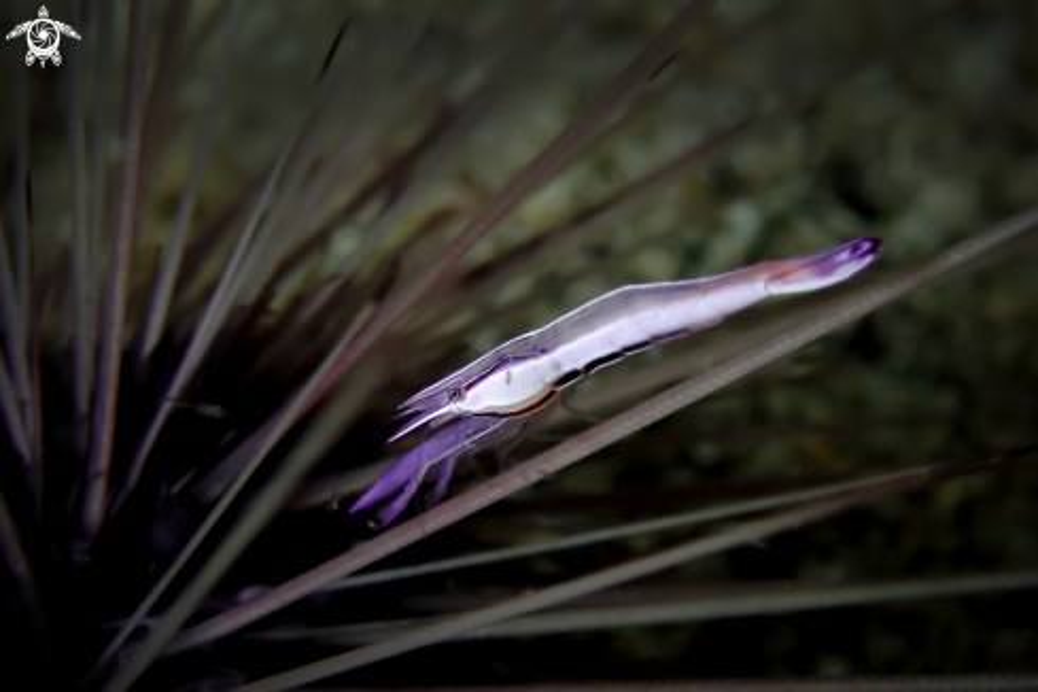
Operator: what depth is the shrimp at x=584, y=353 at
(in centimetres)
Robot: 3.5 cm
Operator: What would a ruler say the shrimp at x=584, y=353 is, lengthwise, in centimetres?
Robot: 2.4 cm
